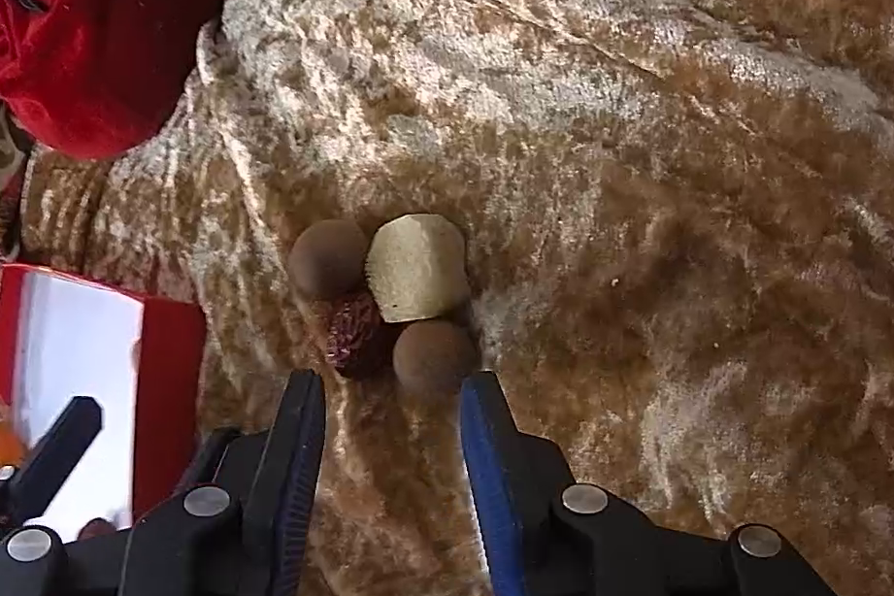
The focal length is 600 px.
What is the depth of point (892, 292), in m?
0.086
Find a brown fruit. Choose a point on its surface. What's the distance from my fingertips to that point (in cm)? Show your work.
Where the fingertips would meet: pixel (390, 399), depth: about 12.9 cm
Brown fruit: pixel (328, 255), depth: about 17.5 cm
Forward = object depth - fingertip depth = 17.5 - 12.9 = 4.6 cm
Right of the fingertips: about -1.8 cm
Down from the fingertips: about -3.0 cm
Distance = sqrt(forward^2 + right^2 + down^2) = sqrt(4.6^2 + (-1.8)^2 + (-3.0)^2) = 5.8 cm
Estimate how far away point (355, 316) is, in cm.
17.3
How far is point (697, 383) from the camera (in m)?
0.115
